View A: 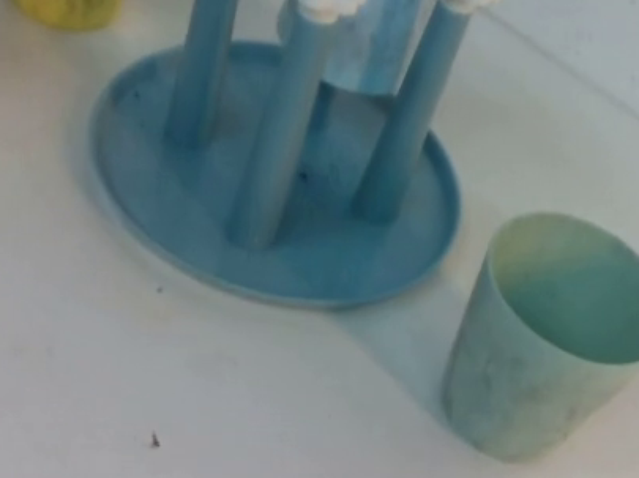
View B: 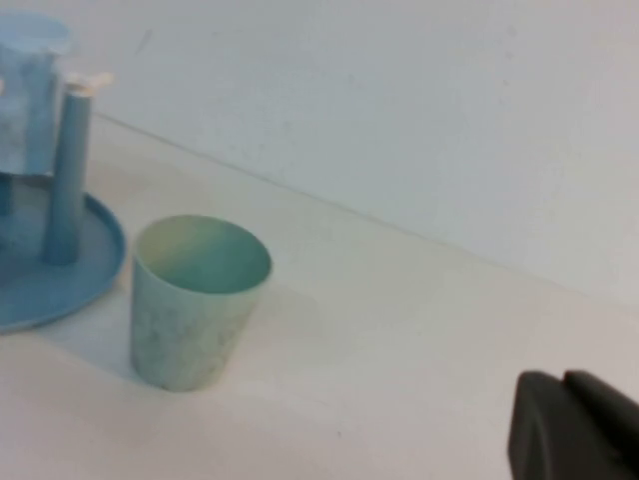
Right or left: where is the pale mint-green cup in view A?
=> Right.
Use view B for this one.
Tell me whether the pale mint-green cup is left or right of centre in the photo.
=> Left.
